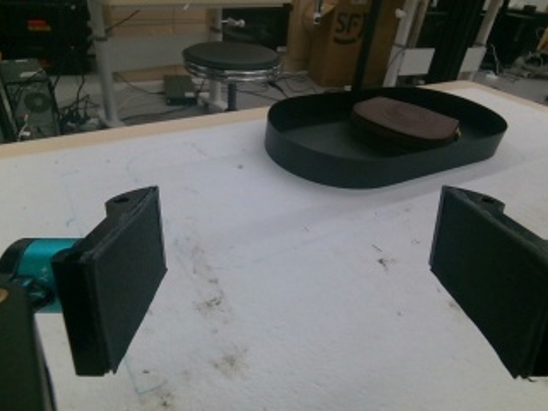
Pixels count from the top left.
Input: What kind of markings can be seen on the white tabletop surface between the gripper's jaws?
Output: Dark smudges and scuffs
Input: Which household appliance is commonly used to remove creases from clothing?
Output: An iron
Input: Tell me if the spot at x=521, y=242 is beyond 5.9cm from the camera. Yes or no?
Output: yes
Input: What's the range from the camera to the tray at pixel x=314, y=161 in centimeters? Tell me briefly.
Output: Close to 32.4cm.
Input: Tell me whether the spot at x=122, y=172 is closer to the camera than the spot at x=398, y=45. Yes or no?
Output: yes
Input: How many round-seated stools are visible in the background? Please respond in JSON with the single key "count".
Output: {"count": 1}
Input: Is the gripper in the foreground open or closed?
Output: Open
